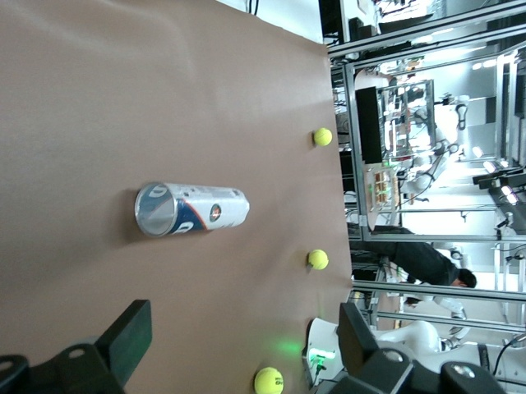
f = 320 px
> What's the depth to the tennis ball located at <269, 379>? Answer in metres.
approximately 0.711 metres
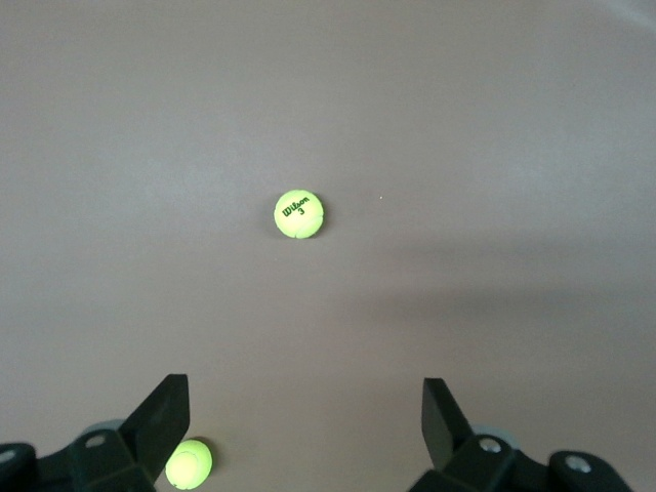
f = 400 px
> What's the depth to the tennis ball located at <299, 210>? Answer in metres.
approximately 0.536 metres
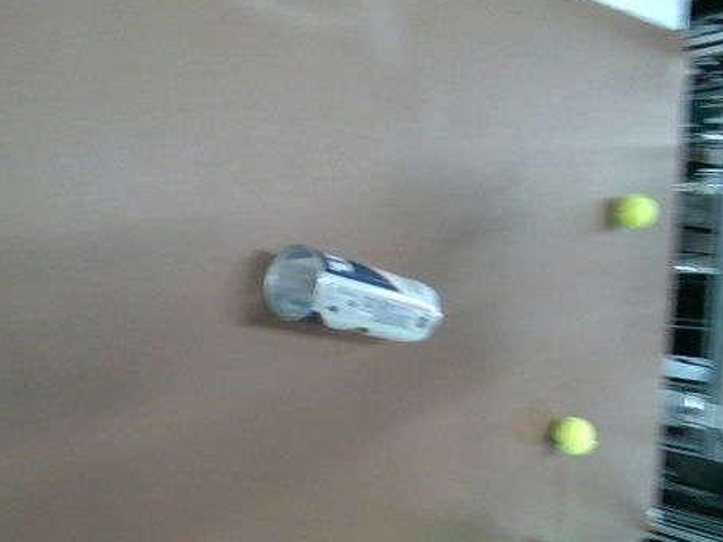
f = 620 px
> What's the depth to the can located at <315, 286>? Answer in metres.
approximately 0.624 metres
